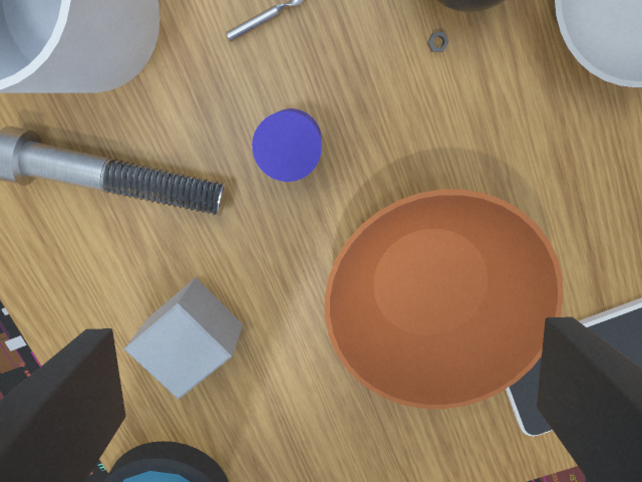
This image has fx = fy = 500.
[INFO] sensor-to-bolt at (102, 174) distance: 270 millimetres
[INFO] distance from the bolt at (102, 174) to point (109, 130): 33 millimetres
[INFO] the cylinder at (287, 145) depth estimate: 249 millimetres
